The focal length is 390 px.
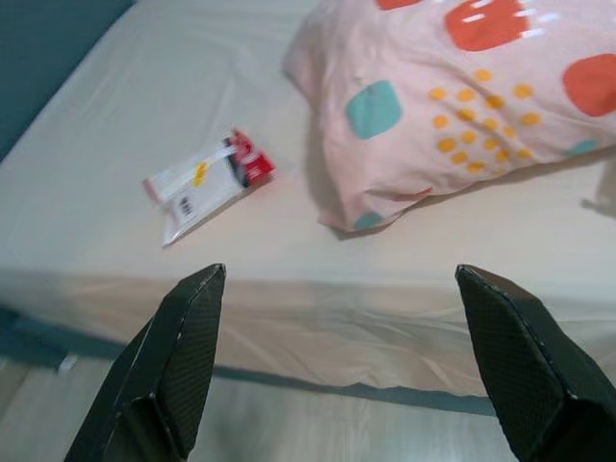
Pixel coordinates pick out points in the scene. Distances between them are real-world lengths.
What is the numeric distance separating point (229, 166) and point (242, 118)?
0.105 m

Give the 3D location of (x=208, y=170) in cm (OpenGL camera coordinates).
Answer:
(-13.2, 7.2, -51.3)

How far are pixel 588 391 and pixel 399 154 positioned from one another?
31.8 cm

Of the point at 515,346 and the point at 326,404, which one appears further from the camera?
the point at 326,404

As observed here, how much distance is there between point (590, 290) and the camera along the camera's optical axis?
357mm

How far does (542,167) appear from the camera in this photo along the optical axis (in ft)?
1.419

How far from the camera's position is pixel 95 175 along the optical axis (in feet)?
1.784

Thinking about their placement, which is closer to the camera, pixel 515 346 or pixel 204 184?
pixel 515 346

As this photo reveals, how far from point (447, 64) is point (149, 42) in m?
0.660

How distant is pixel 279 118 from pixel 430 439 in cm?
58.9

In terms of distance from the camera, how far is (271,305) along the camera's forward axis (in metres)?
0.427

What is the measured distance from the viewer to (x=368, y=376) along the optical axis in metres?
0.525

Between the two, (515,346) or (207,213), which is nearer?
(515,346)

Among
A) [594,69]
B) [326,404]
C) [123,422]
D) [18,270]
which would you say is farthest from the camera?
[326,404]

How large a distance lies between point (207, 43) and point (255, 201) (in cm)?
46.1

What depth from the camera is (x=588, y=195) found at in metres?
0.404

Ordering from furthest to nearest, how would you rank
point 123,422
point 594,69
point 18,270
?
point 18,270
point 594,69
point 123,422

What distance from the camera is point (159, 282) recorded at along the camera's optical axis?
440 mm

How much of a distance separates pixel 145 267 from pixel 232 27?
573mm

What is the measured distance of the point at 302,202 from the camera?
1.502 feet

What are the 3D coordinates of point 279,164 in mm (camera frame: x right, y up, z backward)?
(-38, 80, -505)

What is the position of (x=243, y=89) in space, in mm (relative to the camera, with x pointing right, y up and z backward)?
(-106, 222, -636)

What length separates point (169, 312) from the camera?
8.3 centimetres
